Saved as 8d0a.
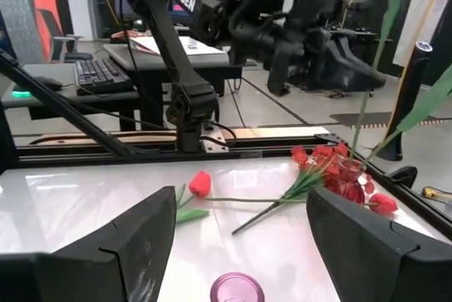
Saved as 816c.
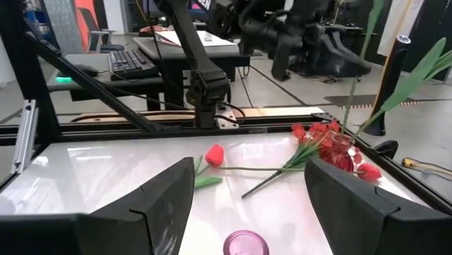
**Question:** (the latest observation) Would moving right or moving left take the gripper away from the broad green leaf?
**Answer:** Left.

